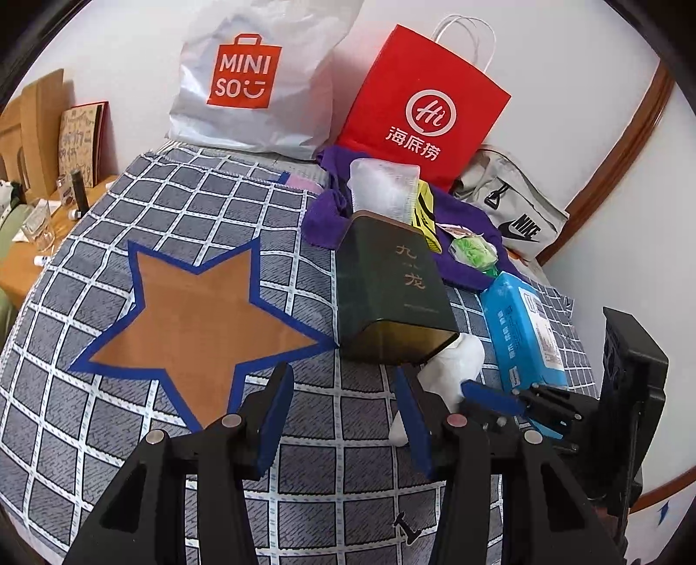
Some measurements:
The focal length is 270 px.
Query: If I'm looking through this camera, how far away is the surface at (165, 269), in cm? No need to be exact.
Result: roughly 18 cm
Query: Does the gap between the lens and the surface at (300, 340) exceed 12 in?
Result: nope
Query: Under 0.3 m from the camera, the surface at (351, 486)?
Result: yep
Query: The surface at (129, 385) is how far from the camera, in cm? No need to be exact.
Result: roughly 13 cm
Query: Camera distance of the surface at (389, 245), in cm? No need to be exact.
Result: roughly 21 cm
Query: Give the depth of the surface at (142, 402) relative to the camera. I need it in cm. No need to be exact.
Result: roughly 13 cm
